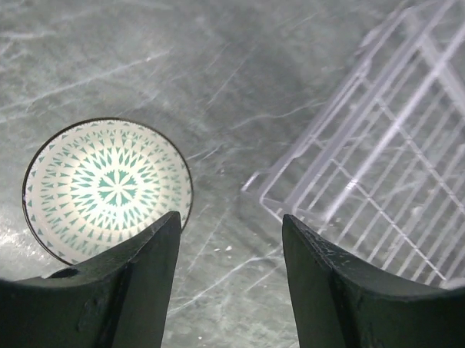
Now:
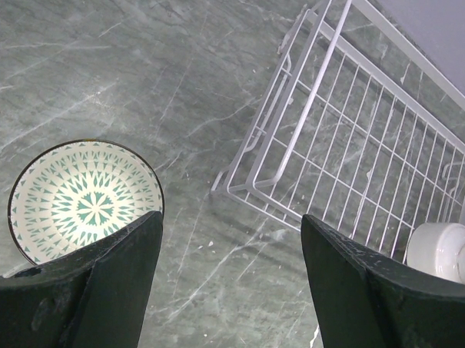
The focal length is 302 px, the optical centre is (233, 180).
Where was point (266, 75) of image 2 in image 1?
[335, 77]
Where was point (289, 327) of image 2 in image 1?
out of view
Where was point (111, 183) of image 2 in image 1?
[138, 163]
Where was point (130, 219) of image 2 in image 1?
[153, 205]
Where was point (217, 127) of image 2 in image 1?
[267, 124]
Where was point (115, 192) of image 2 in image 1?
[141, 173]
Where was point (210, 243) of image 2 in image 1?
[228, 248]
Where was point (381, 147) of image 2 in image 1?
[440, 185]
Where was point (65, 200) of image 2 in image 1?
[87, 176]
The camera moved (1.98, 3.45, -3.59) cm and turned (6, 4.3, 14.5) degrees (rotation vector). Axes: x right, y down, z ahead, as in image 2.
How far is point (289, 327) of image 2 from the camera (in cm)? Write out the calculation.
In image 1: out of view, so can't triangulate
Estimated depth ≈ 38.3 cm
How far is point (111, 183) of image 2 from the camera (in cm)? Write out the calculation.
In image 1: (138, 163)
Lens distortion: small
Without the rotation = (138, 163) rotated by (-6, -4.3, -14.5) degrees = (115, 222)
Parallax in y = 222 - 183 = 39 px
Pixels from centre = 222 - 180 = 42 px
Depth = (focal length · move down - pixels from centre · move ahead) / parallax = (302 · 3.45 - 42 · (-3.59)) / 39 = (1041.9 - (-150.78)) / 39 = 1192.68 / 39 = 30.6 cm
